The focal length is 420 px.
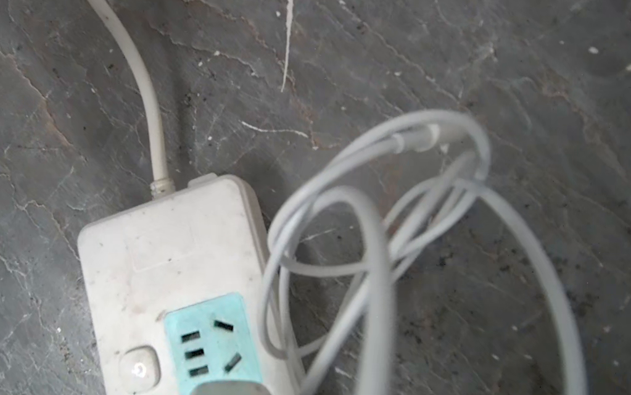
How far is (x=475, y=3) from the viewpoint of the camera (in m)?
0.203

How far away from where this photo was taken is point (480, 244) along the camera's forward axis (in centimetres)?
18.9

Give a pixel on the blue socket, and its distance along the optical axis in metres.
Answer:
[210,336], 0.157 metres

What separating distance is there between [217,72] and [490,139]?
128 mm

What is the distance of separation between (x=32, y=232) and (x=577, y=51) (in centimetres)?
26.7

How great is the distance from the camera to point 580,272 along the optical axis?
7.36 inches

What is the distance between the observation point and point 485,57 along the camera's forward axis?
0.200 m

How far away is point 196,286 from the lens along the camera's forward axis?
16.0 centimetres

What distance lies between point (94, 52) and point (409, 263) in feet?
0.617

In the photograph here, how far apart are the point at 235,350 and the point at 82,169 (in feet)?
0.401

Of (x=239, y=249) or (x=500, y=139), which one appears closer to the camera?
(x=239, y=249)

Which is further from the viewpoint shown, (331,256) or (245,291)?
(331,256)

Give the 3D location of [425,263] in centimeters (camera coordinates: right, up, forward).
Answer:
(4.4, -2.6, 18.8)

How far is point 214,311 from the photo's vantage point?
0.158 meters

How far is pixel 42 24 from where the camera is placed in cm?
21.1

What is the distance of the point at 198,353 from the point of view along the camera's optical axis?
157 mm

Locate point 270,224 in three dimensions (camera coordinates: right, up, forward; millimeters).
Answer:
(-23, -12, 192)
